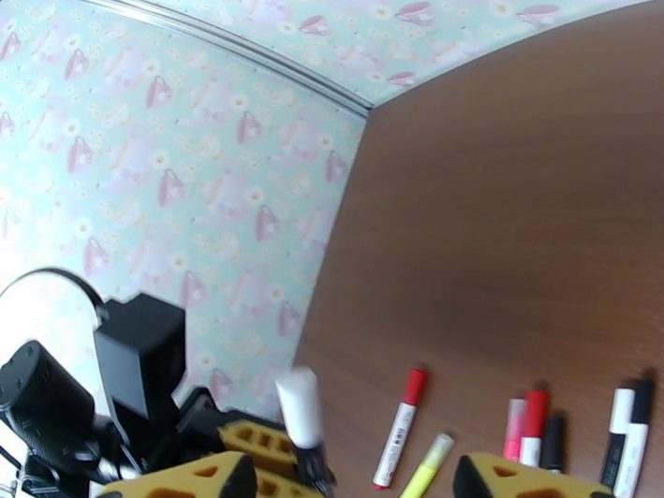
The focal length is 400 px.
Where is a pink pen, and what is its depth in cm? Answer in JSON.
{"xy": [516, 414], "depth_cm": 29.0}
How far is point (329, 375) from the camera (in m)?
0.575
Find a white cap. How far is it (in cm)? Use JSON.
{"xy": [298, 385], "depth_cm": 15.3}
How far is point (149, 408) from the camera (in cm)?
15.5
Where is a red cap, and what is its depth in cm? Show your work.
Position in the image: (417, 376)
Edges: (410, 405), (419, 369)
Size in pixels = √((419 − 410)² + (405 − 369)²) = 37 px
Actual size ≈ 4.0 cm
Distance from the camera = focal length × actual size / size in pixels = 400 × 4.0 / 37 = 43.2 cm
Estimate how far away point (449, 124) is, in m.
0.518
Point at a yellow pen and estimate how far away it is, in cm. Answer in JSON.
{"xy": [438, 451], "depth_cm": 34.8}
